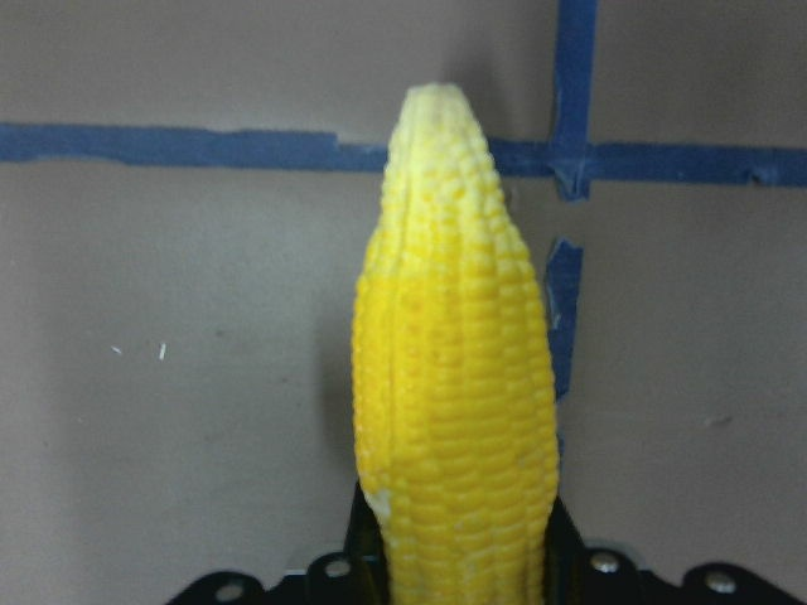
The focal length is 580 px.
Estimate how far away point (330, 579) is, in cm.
10.9
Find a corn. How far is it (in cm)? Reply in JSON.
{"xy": [455, 393], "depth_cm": 11.5}
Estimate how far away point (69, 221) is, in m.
0.17
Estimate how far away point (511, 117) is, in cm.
16.5
